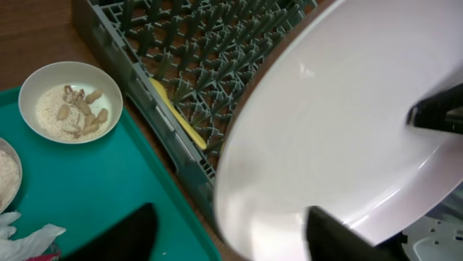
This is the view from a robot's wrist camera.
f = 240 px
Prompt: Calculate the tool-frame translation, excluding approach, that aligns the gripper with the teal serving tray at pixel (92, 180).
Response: left 0.205 metres, then down 0.144 metres

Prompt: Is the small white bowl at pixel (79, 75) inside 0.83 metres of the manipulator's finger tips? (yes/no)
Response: yes

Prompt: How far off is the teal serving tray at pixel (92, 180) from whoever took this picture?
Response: 0.343 metres

